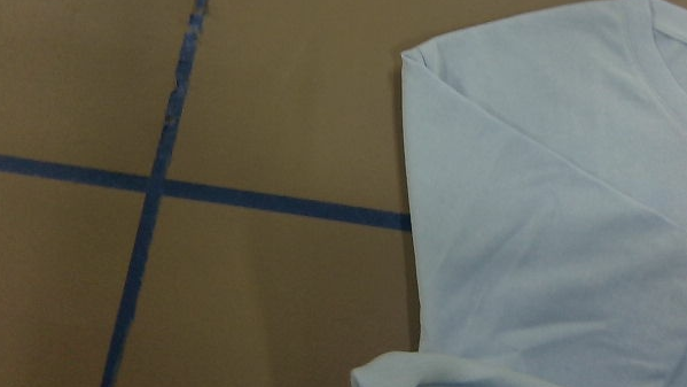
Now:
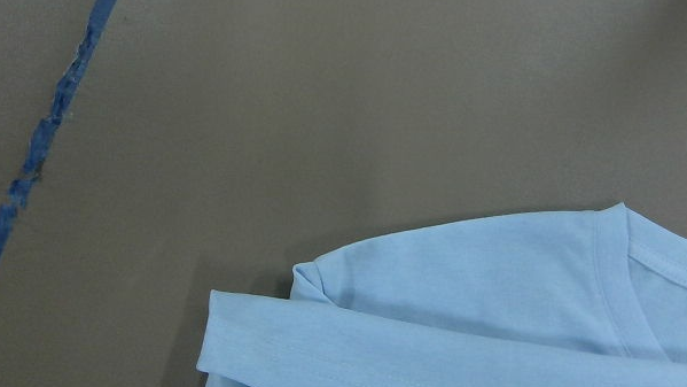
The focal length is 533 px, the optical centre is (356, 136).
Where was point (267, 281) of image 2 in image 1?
[382, 68]
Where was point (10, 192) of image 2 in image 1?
[189, 23]
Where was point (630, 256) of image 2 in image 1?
[654, 29]
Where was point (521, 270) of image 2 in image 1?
[570, 46]
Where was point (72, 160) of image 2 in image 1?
out of view
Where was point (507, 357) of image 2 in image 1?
[565, 103]
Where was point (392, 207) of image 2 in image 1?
[467, 10]
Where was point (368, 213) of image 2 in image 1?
[450, 15]
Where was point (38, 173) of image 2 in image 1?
[206, 9]
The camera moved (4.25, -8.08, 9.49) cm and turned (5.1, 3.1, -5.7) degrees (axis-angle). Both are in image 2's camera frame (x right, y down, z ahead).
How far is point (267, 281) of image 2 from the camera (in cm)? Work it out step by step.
In image 1: (382, 68)
Lens distortion: small
Without the rotation = (382, 68) rotated by (-5.1, -3.1, 5.7) degrees = (357, 117)
Shift in y = 117 - 281 = -164 px
Pixels from centre = 117 - 136 = -19 px
Depth = (focal length * move down - pixels from centre * move ahead) / shift = (533 * (-8.08) - (-19) * 9.49) / (-164) = (-4306.64 - (-180.31)) / (-164) = -4126.33 / (-164) = 25.2 cm
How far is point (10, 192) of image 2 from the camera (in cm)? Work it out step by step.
In image 1: (189, 23)
Lens distortion: small
Without the rotation = (189, 23) rotated by (-5.1, -3.1, 5.7) degrees = (170, 53)
Shift in x = 170 - 10 = 160 px
Pixels from centre = 170 - 356 = -186 px
Depth = (focal length * move right - pixels from centre * move ahead) / shift = (533 * 4.25 - (-186) * 9.49) / 160 = (2265.25 - (-1765.14)) / 160 = 4030.39 / 160 = 25.2 cm
